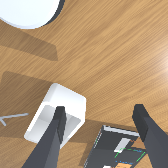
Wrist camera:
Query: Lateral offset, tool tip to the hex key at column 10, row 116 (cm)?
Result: left 17.3 cm
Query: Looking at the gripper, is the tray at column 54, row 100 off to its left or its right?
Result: left
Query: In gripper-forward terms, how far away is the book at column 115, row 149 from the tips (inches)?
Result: 2.6 in
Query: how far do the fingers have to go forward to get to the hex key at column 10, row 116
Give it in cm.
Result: 8.3 cm
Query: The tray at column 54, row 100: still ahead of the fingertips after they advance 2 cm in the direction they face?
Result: yes
